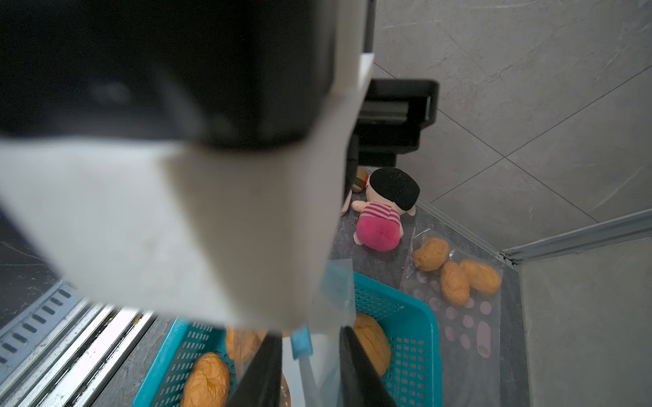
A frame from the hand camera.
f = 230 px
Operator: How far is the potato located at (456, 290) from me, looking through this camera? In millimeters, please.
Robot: 471 mm, roughly.
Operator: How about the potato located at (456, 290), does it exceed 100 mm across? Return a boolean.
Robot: False
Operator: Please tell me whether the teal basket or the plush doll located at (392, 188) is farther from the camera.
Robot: The plush doll is deeper.
